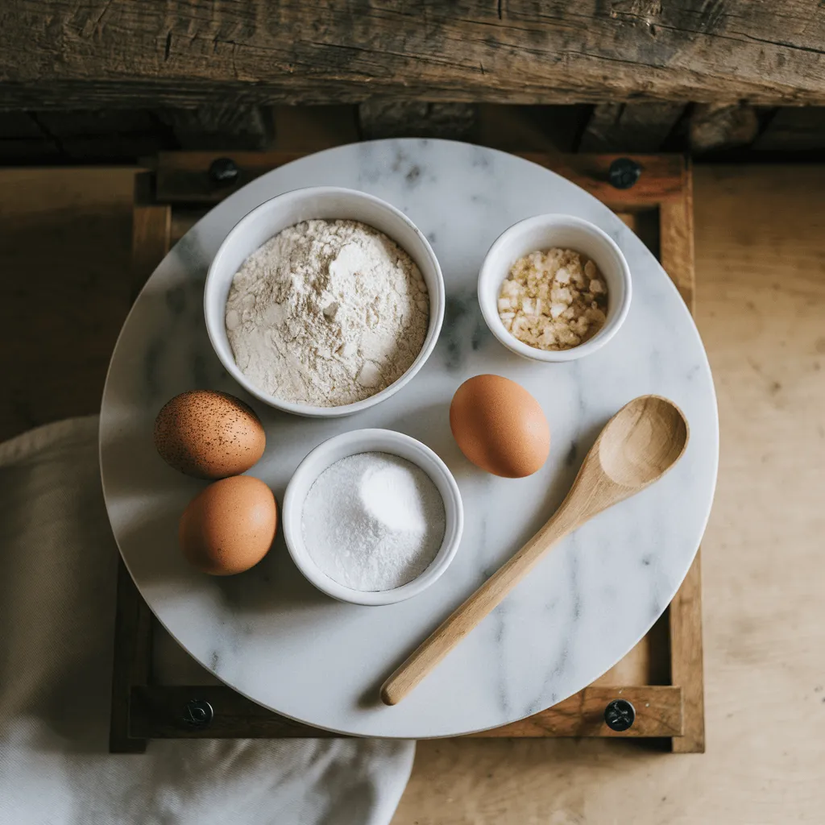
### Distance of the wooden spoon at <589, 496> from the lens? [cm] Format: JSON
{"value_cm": 64.5}

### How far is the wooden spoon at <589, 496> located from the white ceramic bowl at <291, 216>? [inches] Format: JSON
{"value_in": 8.6}

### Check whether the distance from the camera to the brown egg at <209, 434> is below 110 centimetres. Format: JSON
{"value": true}

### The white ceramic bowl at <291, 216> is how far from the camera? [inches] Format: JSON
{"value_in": 25.7}

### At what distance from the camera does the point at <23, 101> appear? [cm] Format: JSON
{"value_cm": 68.3}

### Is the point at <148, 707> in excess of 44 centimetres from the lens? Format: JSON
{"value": true}

